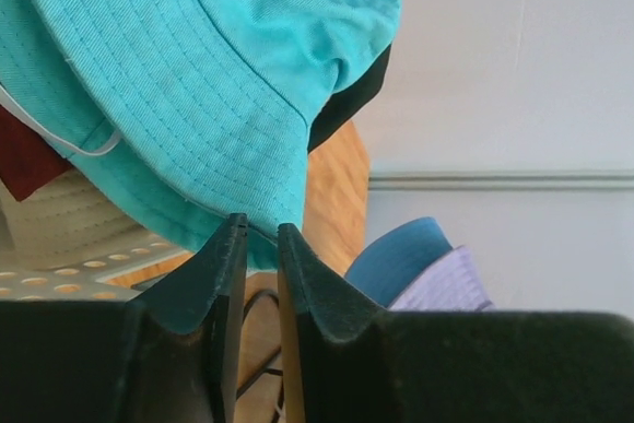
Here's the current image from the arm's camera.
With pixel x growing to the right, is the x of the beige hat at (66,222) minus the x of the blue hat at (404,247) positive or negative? Negative.
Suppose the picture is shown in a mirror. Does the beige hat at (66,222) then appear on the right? Yes.
